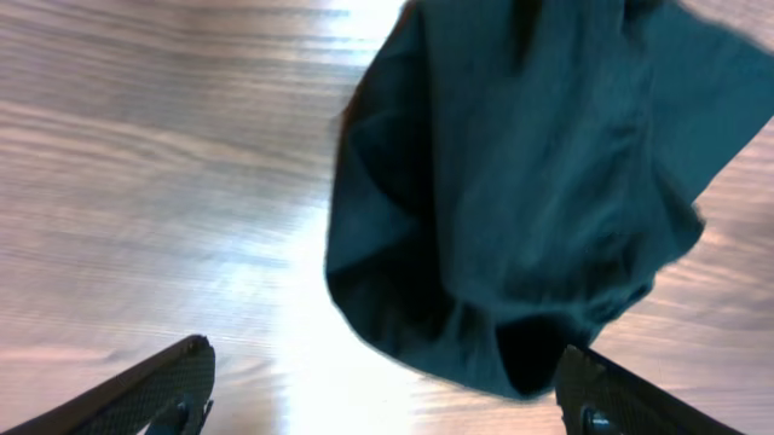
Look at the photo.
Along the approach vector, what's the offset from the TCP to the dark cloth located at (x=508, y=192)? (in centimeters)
8 cm or so.
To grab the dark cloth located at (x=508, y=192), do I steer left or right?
Pretty sure it's right.
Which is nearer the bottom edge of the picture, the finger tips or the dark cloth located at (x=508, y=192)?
The finger tips are closer to the bottom edge than the dark cloth located at (x=508, y=192).
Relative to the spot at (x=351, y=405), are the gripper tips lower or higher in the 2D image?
In the 2D image, the gripper tips appear higher than the spot at (x=351, y=405).
